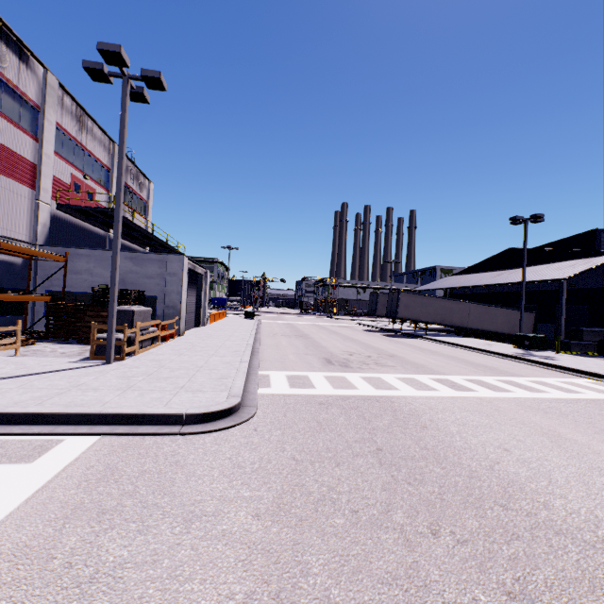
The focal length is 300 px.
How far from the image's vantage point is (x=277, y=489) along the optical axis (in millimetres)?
4254

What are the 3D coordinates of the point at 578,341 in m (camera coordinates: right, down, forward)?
(20.74, 2.93, 22.61)

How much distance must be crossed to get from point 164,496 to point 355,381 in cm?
765

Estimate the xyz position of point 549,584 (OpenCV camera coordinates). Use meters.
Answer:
(2.44, 2.78, 2.97)

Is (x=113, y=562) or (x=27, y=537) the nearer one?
(x=113, y=562)

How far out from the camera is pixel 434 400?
8906 millimetres

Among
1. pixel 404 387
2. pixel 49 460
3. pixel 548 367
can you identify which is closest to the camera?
pixel 49 460

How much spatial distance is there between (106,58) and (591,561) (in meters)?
15.2

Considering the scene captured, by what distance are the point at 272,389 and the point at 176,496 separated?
5.24 meters

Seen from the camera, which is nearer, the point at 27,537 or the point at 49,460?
the point at 27,537

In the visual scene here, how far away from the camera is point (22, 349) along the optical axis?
41.0 ft

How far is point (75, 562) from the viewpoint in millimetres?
2934

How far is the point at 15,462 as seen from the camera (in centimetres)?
455

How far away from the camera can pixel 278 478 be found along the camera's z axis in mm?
4531

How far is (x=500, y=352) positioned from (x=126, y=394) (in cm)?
2041

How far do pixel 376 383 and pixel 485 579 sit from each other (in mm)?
7605

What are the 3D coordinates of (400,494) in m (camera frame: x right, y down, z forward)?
(1.40, 2.73, 4.28)

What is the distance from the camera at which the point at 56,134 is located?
18594mm

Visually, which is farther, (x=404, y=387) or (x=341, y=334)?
(x=341, y=334)

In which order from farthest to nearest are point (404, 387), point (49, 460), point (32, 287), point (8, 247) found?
point (32, 287) → point (8, 247) → point (404, 387) → point (49, 460)

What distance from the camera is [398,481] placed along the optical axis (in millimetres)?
4602

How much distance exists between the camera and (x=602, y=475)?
5133mm

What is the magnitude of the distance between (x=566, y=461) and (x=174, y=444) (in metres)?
7.15
